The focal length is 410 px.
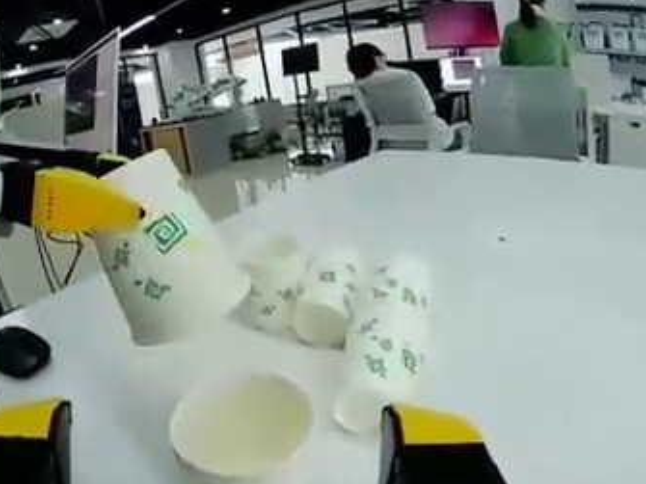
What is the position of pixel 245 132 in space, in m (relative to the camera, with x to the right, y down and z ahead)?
(-0.961, -1.407, 5.012)

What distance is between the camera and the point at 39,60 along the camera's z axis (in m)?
4.195

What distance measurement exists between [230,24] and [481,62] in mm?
3698

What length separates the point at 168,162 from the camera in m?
0.188

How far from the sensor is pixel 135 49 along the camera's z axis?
4.650 metres

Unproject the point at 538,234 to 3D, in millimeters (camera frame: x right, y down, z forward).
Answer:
(337, -6, 566)

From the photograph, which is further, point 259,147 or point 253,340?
point 259,147

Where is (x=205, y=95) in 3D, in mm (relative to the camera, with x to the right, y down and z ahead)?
(-1435, -1857, 4745)

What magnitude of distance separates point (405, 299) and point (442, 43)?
9.303 ft

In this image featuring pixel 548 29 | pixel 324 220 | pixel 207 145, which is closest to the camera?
pixel 324 220

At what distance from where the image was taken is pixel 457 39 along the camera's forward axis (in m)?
2.600

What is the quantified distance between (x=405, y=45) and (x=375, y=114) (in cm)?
333.8

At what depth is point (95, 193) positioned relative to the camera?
0.483 ft

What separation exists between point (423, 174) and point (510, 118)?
0.759 m

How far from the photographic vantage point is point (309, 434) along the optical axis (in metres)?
0.173

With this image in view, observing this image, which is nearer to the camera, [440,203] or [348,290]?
[348,290]

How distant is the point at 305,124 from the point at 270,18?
162.0cm

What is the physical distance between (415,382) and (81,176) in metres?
0.245

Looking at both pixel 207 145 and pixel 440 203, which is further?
pixel 207 145

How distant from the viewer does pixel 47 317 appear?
17.85 inches

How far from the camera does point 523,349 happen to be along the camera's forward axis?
34.0 centimetres

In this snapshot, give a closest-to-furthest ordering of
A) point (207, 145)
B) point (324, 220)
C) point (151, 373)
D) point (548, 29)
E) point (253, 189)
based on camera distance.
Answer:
point (151, 373) → point (324, 220) → point (548, 29) → point (253, 189) → point (207, 145)

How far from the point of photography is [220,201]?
3.626 metres
